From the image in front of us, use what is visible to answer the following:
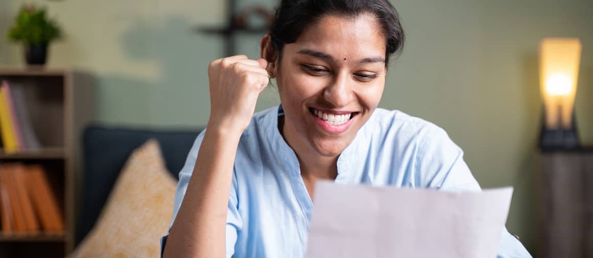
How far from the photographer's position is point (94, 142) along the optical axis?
7.12ft

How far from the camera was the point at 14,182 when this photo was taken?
249 centimetres

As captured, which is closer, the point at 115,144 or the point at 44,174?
the point at 115,144

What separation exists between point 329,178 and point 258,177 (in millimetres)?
158

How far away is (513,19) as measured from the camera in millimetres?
2674

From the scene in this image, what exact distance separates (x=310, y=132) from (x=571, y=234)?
184cm

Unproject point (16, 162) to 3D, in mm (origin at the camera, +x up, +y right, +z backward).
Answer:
(-160, -1345, -2695)

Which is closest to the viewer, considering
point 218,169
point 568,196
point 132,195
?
point 218,169

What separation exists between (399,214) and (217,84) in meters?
0.47

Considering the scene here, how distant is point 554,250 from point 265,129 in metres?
1.78

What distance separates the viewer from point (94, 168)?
2.15 metres

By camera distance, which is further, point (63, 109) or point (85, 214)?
point (63, 109)

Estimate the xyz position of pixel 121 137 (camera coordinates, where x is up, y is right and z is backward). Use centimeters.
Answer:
(-3, -67, -216)

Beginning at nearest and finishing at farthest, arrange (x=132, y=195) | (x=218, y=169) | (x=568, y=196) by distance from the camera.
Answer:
(x=218, y=169) → (x=132, y=195) → (x=568, y=196)

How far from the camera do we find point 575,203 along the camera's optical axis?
2.46 metres

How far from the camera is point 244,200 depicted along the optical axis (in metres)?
1.19

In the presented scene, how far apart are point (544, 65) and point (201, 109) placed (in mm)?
1641

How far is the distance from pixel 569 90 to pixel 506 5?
494 millimetres

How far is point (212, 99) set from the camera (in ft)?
3.42

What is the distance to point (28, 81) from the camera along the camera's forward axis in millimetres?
2785

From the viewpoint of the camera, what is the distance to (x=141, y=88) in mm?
2826

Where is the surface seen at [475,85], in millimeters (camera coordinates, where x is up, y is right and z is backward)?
(209, 859, -2695)

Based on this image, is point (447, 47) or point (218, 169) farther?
point (447, 47)
